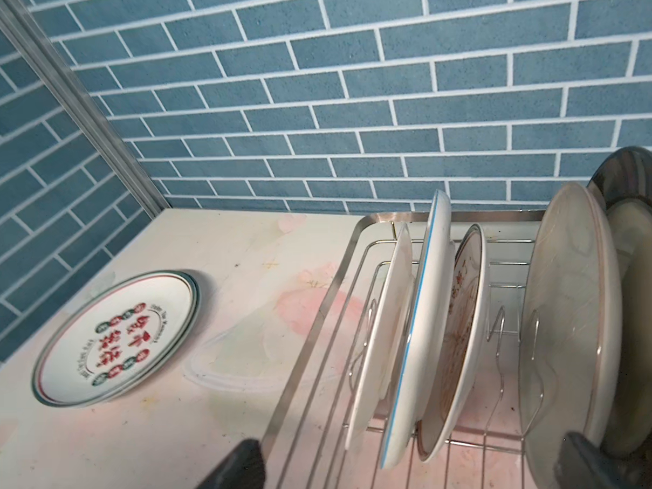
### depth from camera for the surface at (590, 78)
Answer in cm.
approximately 35.7 cm

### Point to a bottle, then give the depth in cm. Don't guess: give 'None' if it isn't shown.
None

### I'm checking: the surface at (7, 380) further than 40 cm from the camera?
yep

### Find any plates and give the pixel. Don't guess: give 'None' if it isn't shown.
(425, 321)

